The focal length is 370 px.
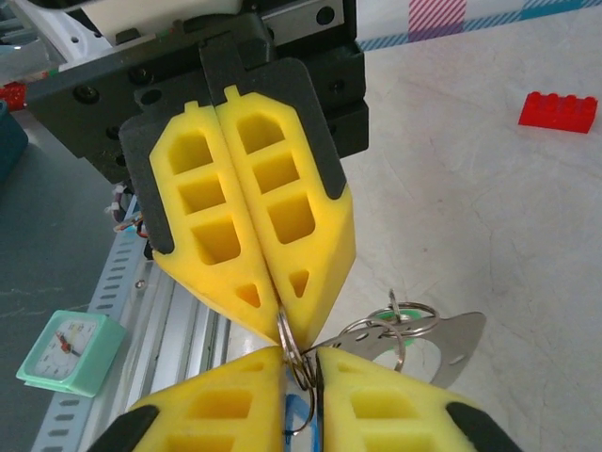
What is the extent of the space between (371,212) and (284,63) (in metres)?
0.281

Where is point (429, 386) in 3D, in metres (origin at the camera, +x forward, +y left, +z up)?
(0.070, -0.025, -0.030)

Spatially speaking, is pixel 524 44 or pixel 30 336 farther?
pixel 524 44

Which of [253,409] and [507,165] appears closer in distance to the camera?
[253,409]

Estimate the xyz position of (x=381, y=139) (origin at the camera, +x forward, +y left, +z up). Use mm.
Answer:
(430, -99, 102)

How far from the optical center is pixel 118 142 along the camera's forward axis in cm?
11.9

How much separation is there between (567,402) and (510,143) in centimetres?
25.5

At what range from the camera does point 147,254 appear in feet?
1.263

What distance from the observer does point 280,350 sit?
86mm

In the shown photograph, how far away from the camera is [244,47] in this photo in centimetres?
10.1

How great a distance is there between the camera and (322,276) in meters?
0.087

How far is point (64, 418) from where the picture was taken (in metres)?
0.296

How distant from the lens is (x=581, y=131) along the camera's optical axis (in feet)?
1.223

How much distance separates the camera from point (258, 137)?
9.9 cm

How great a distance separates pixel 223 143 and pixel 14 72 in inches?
32.41

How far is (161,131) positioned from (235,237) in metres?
0.034

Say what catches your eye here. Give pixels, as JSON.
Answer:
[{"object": "blue key", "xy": [297, 420]}]

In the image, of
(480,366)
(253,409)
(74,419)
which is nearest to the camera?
(253,409)
